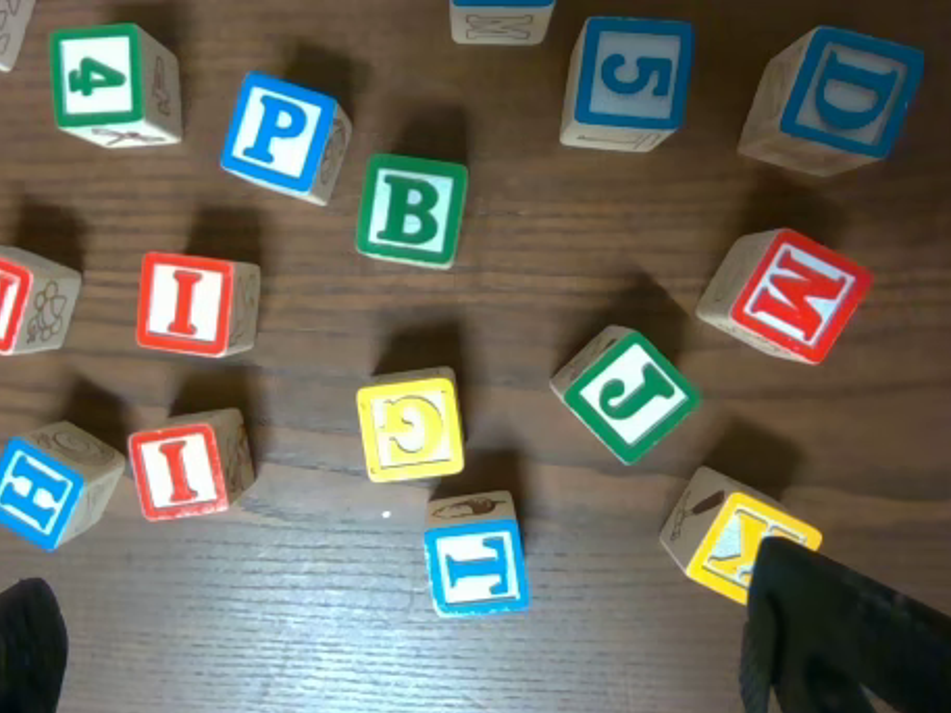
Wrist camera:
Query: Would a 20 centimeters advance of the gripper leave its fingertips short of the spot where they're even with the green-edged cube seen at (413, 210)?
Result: nope
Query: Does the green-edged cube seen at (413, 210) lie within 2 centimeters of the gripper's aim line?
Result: nope
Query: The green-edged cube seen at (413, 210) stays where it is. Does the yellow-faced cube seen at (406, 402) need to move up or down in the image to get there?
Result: up
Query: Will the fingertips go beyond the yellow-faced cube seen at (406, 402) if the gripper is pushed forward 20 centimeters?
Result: yep
